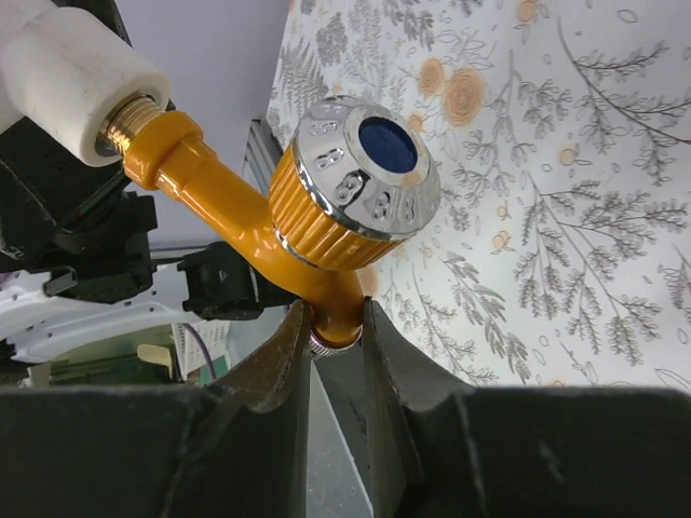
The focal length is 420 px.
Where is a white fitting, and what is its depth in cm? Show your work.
Location: (68, 69)
Edge pixels: (42, 127), (117, 36)
Size in the image = √((117 − 42)² + (127 − 36)²) = 118 px
Real size ≈ 3.5 cm
Distance = focal length × real size / size in the image = 420 × 3.5 / 118 = 12.5 cm
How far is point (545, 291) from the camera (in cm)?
25.6
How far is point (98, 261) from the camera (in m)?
0.302
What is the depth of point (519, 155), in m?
0.263
